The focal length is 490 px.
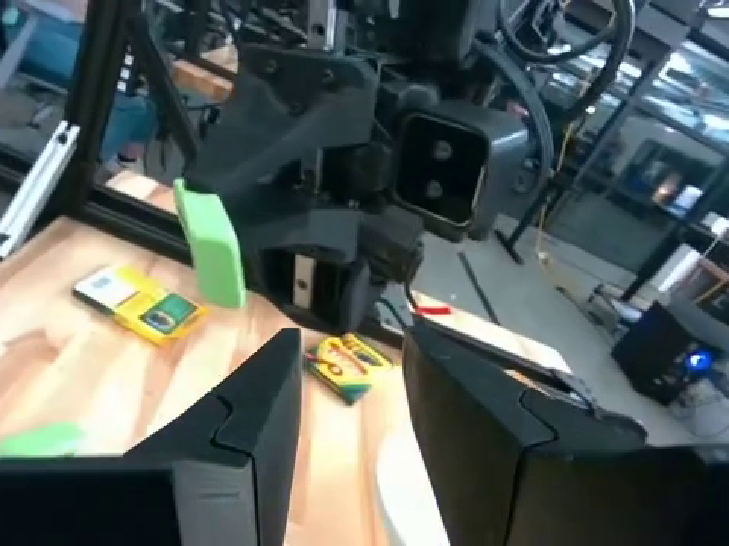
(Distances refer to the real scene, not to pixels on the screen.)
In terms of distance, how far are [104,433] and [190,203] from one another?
27.2cm

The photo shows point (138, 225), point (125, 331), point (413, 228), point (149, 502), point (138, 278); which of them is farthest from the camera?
point (138, 225)

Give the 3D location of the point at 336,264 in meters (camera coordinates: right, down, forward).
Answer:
(-0.015, -0.004, 0.245)

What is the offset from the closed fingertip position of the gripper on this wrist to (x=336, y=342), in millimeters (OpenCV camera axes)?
(-32, 60, 449)

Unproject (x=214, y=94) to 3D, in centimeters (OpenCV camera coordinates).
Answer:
(-44.6, -53.1, 142.5)

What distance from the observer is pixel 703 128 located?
14.867 feet

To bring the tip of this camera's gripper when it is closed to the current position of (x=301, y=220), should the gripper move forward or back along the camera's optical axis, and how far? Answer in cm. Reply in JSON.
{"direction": "forward", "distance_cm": 8.6}

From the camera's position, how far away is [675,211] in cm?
461.0

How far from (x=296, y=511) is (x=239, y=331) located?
0.201 metres

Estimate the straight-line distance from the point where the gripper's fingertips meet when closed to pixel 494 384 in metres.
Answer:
0.037

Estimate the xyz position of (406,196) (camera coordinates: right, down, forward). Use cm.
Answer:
(1.9, -3.6, 23.3)

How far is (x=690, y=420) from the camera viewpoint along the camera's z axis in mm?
3224

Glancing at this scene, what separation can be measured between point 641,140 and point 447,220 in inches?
200.90

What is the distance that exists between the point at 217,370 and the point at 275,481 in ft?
1.301

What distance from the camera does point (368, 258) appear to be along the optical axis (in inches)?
10.10

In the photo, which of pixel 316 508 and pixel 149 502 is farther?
pixel 316 508

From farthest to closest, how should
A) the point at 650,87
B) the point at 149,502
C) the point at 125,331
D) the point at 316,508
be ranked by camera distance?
the point at 650,87
the point at 125,331
the point at 316,508
the point at 149,502

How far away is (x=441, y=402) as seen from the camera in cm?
8.7

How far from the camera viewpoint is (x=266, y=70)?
190 mm

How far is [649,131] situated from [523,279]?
1.797m

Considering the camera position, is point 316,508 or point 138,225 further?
point 138,225

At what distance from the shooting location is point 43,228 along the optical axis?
0.488 metres

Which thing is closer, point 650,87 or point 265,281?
point 265,281

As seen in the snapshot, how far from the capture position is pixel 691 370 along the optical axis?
316.2 centimetres

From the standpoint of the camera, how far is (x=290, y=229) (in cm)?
19.2

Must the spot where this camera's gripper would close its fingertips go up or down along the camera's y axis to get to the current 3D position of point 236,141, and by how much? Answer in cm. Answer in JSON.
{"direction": "up", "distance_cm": 6.2}

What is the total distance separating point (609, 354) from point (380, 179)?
3.845m
